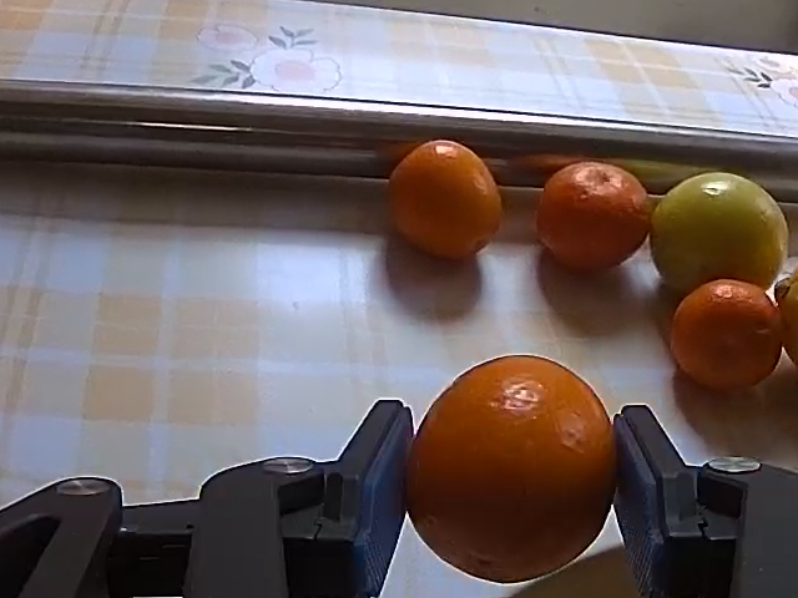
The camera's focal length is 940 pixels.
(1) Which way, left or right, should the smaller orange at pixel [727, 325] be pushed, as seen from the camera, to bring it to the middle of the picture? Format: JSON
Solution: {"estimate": "left"}
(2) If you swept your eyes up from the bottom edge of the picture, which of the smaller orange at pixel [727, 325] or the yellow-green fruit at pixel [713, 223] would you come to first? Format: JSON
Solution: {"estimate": "the smaller orange"}
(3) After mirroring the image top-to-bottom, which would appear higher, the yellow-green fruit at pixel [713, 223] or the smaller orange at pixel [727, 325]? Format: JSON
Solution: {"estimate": "the smaller orange"}
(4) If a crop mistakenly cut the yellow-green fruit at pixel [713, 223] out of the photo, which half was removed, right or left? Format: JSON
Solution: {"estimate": "right"}
